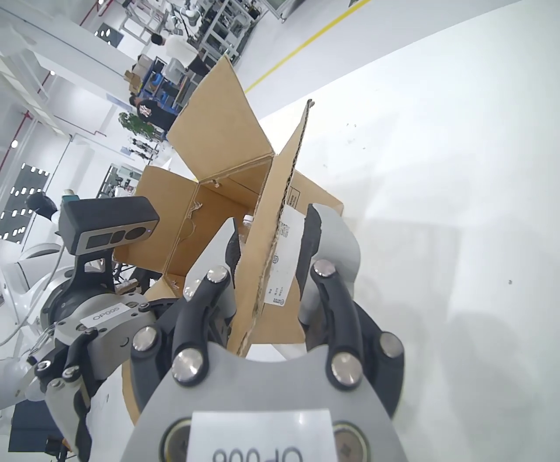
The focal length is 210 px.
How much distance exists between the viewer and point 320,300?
81mm

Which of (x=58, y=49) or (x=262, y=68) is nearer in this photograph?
(x=262, y=68)

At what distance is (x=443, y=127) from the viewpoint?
26.2 centimetres

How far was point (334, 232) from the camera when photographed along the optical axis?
0.333 feet

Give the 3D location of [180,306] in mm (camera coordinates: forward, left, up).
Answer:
(79, 35, -31)

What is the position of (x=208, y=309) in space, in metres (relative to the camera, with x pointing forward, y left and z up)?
(0.075, 0.023, -0.031)

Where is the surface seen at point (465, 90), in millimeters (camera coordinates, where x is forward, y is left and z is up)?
(252, -256, 177)

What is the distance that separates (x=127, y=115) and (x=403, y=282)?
7089mm

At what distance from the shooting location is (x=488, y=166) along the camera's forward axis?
0.696 ft

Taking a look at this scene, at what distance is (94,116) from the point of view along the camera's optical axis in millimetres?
5677

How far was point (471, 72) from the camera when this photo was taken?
9.88 inches

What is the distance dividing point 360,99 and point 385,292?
35.8cm

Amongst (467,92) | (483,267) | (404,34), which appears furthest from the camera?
(404,34)

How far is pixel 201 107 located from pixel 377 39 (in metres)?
1.683

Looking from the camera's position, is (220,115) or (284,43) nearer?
(220,115)

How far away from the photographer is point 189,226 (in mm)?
486

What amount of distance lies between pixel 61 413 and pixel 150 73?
647.4 centimetres

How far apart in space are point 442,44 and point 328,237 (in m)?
0.422

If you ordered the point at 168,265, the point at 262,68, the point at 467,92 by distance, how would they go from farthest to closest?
the point at 262,68
the point at 168,265
the point at 467,92

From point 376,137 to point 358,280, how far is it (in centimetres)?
23.5

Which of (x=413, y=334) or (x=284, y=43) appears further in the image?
(x=284, y=43)

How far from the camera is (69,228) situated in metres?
0.142

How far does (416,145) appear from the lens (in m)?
0.284
